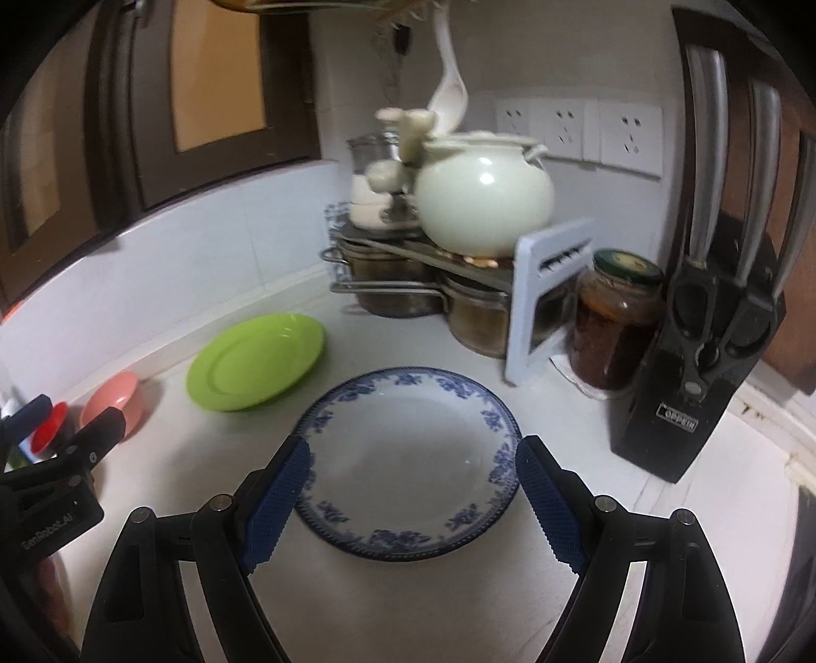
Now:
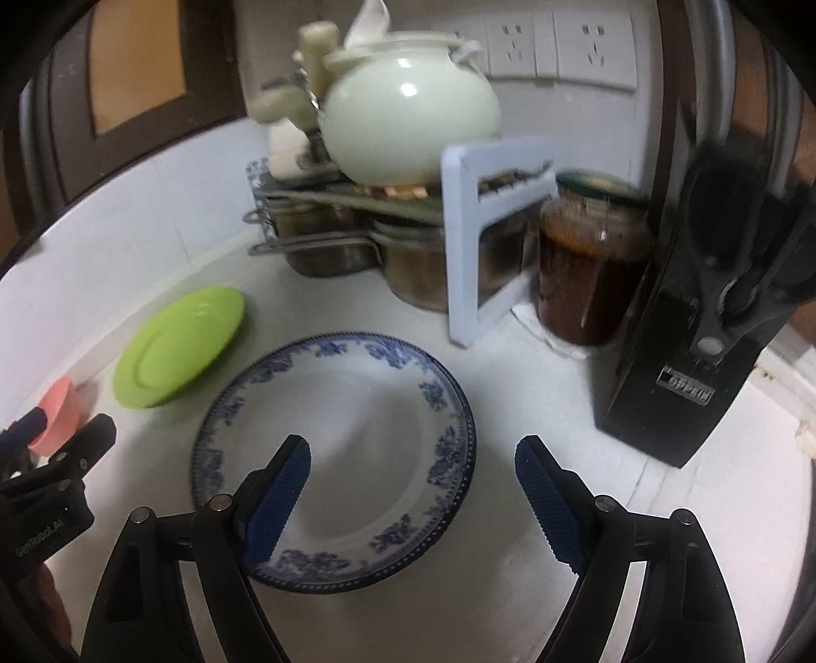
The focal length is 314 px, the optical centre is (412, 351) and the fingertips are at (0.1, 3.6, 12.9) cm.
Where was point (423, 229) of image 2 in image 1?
[487, 291]
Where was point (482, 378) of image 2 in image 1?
[526, 410]
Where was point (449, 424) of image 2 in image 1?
[504, 441]
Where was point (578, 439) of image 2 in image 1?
[595, 459]
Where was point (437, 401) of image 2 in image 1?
[495, 424]
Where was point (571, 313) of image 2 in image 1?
[597, 363]
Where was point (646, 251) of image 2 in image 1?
[657, 315]
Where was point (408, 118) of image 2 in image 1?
[487, 203]
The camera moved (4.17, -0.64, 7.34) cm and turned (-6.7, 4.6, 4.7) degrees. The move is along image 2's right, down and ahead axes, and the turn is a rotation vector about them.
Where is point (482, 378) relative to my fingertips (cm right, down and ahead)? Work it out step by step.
Match in image 1: (526, 410)
Lens distortion: too large to triangulate
Estimated depth ≈ 25.1 cm
Right of the camera = (x - centre x) * depth / focal length = (482 - 412) * 25.1 / 314 = 5.6 cm
Down from the camera = (y - centre y) * depth / focal length = (378 - 351) * 25.1 / 314 = 2.2 cm
From the fingertips = (right, down, depth) - fingertips = (5.6, 2.2, 25.1) - (0.1, 3.6, 12.9) = (5.5, -1.4, 12.2) cm
Between the fingers? no
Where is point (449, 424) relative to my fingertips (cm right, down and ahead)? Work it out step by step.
Match in image 1: (504, 441)
Lens distortion: too large to triangulate
Estimated depth ≈ 21.0 cm
Right of the camera = (x - centre x) * depth / focal length = (449 - 412) * 21.0 / 314 = 2.5 cm
Down from the camera = (y - centre y) * depth / focal length = (424 - 351) * 21.0 / 314 = 4.9 cm
From the fingertips = (right, down, depth) - fingertips = (2.5, 4.9, 21.0) - (0.1, 3.6, 12.9) = (2.4, 1.3, 8.1) cm
Between the fingers? no
